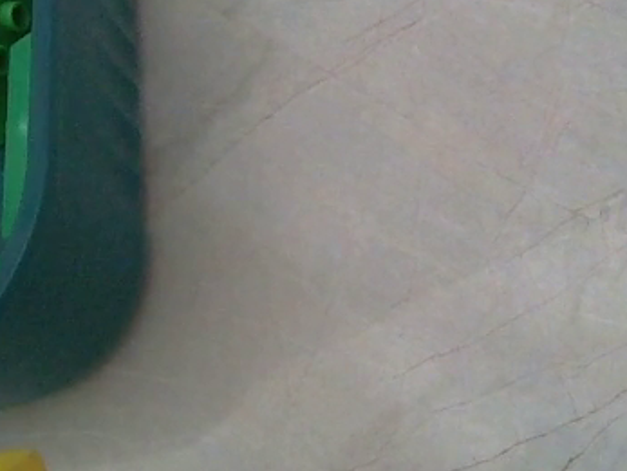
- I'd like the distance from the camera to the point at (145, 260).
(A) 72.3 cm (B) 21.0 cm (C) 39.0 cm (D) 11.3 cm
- (B)
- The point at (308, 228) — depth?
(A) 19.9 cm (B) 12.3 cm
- (A)
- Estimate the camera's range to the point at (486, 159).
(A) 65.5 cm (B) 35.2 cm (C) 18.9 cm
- (C)
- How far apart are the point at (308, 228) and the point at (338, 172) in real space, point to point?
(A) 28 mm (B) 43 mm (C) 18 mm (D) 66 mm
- (C)
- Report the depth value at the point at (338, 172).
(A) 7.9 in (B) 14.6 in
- (A)
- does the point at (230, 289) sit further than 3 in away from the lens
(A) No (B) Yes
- (B)
